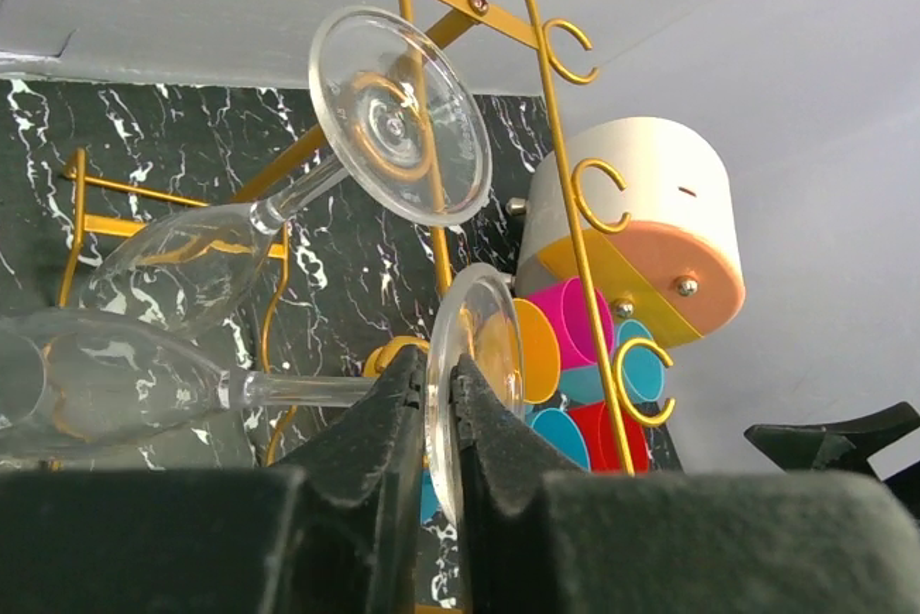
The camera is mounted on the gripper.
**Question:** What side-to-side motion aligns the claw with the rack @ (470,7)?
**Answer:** Should be 1.2 centimeters to the right.

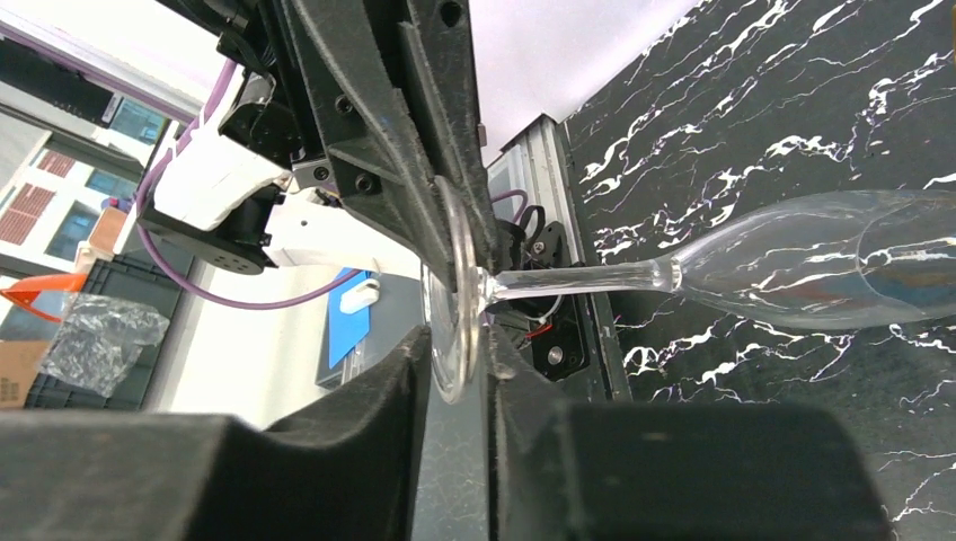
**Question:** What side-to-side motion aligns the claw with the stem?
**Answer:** Should be 4.4 centimeters to the right.

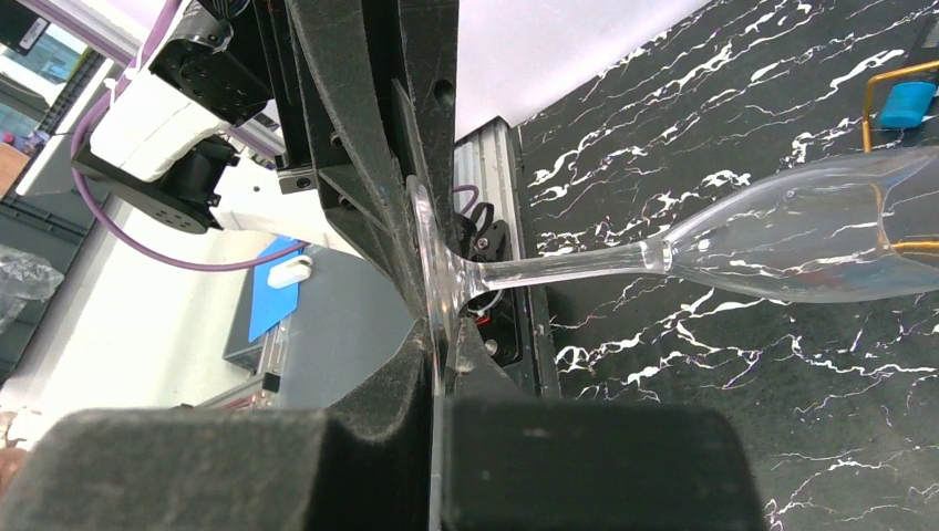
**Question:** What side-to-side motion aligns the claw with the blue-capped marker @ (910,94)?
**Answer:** Should be 35.2 centimeters to the right.

